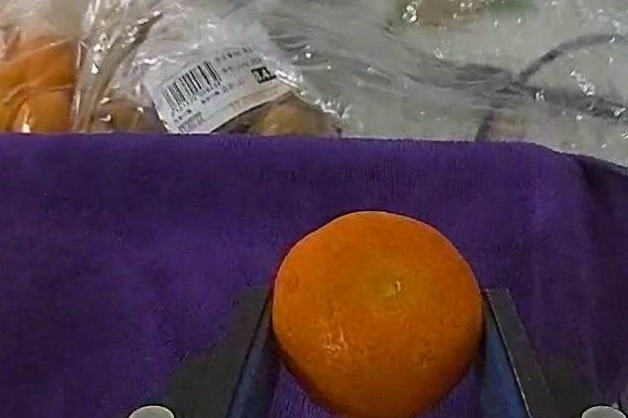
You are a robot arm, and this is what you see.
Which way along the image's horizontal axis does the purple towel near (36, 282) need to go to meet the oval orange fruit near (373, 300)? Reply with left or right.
right

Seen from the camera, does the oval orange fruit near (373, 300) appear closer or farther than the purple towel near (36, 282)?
closer

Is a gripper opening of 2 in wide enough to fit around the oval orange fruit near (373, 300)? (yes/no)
yes

